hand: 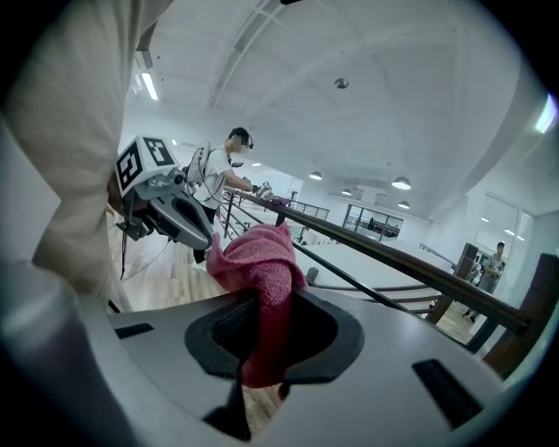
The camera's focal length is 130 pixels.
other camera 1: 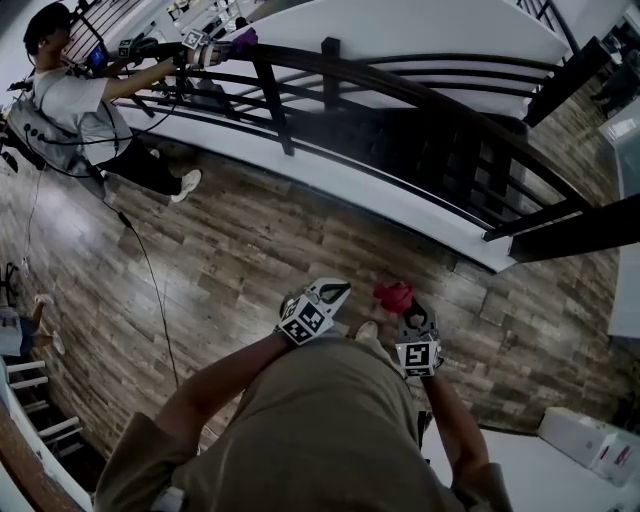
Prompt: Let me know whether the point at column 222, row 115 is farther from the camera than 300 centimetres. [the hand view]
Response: Yep.

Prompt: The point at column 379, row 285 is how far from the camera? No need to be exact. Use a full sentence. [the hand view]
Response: The camera depth at the point at column 379, row 285 is 156 centimetres.

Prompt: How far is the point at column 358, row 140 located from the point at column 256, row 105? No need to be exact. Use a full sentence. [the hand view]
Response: The direct distance between the point at column 358, row 140 and the point at column 256, row 105 works out to 344 centimetres.

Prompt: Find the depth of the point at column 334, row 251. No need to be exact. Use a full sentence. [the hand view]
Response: Along the camera's viewing axis, the point at column 334, row 251 is 230 centimetres out.

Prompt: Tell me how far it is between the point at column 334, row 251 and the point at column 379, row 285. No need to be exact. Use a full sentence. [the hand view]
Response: The distance of the point at column 334, row 251 from the point at column 379, row 285 is about 96 centimetres.

